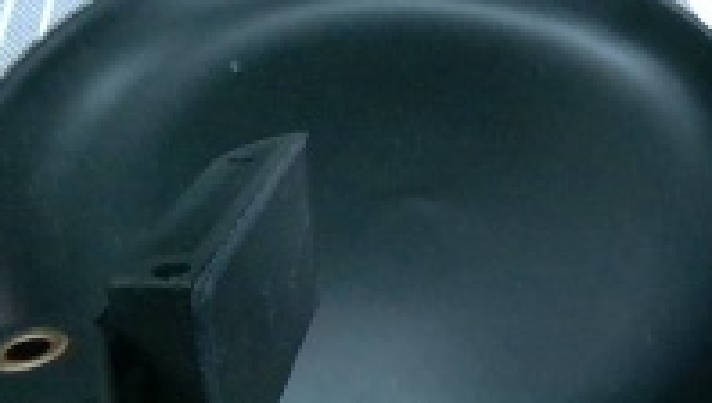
The depth offset of point column 318, row 48 relative to point column 66, row 350 is 176 millimetres.
Depth-wise, of point column 559, row 232 and point column 91, row 19, the nearer is point column 559, row 232.
Given point column 246, row 120 and point column 124, row 311, the farther one from the lens is point column 246, row 120.
The z-distance from the camera to point column 433, row 12 is 254 millimetres.
